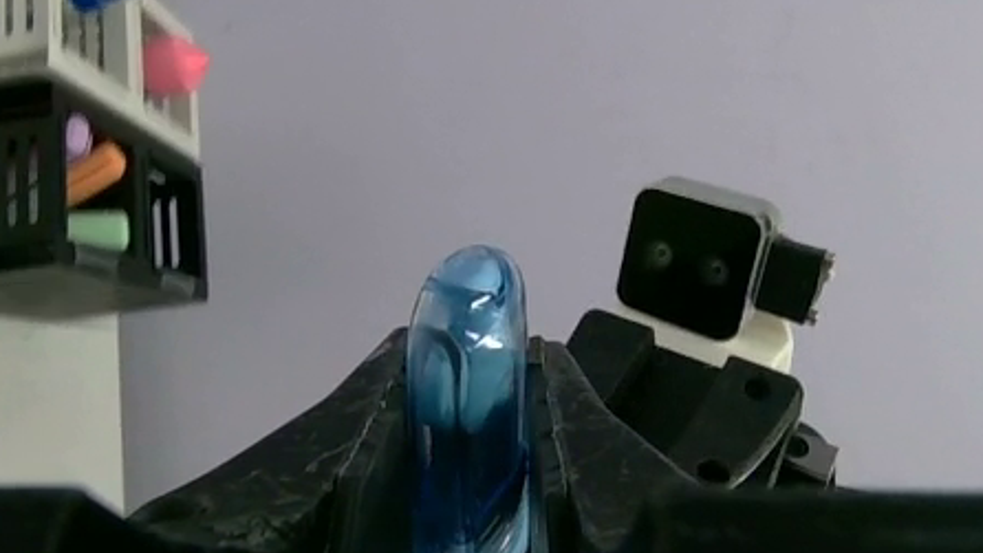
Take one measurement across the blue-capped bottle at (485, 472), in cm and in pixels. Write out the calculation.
Real size ≈ 1.1 cm
Edges: (418, 474), (526, 472)
Size in pixels = √((526 - 418)² + (474 - 472)²) = 108 px
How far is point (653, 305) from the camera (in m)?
0.27
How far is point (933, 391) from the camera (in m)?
0.72
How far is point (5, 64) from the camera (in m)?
0.49
